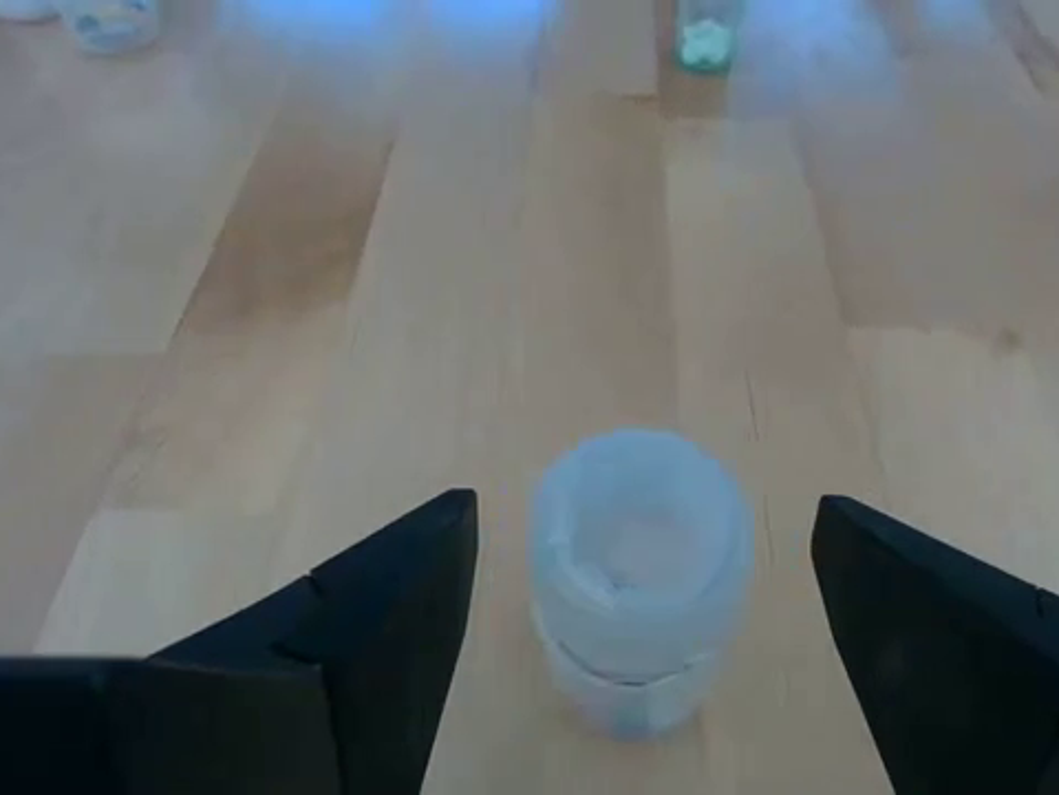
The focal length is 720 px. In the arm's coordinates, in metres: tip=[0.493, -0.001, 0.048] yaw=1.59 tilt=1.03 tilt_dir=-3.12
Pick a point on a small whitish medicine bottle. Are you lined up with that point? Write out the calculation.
Small whitish medicine bottle: at (640, 579)
Where the gripper would land if lowered vertically: (650, 529)
Error right in the picture ≈ -0.002 m
Error up in the picture ≈ -0.010 m
Picture right, in the arm's axes = (cos(yaw), sin(yaw)) = (cos(1.59), sin(1.59)) = (-0.019, 1.000)
Picture up, in the arm's axes = (-sin(yaw), cos(yaw)) = (-1.000, -0.019)
Move = error right × picture right + error up × picture up = -0.002 × (-0.019, 1.000) + (-0.010) × (-1.000, -0.019) = (0.010, -0.002) m
New position = tip + move = (0.493, -0.001) + (0.010, -0.002) = (0.503, -0.003) m
Distance to move = √(0.010² + (-0.002)²) = 0.010 m
Lined up (within 0.02 m)? 0.010 < 0.02, so yes
